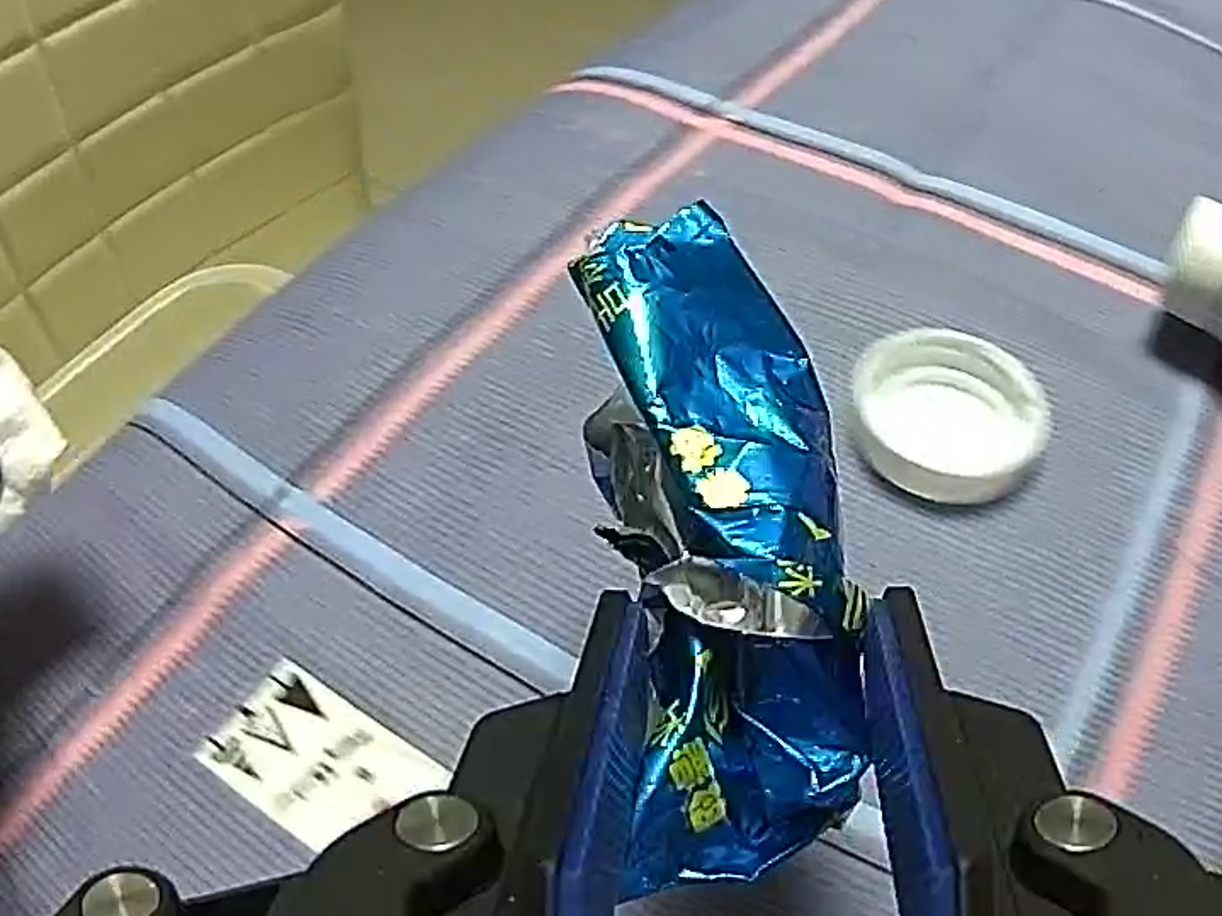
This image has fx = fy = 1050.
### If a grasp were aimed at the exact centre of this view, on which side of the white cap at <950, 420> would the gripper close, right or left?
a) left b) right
a

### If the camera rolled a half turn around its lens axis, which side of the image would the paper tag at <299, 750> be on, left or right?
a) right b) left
a

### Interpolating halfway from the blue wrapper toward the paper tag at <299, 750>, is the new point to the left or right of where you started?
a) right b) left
b

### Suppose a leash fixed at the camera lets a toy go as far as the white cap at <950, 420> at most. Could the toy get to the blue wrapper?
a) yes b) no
a

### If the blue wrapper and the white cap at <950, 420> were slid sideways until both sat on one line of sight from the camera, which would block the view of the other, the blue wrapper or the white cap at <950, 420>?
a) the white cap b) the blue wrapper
b

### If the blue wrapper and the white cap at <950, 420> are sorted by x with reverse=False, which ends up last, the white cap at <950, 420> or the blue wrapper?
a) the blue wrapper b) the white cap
b

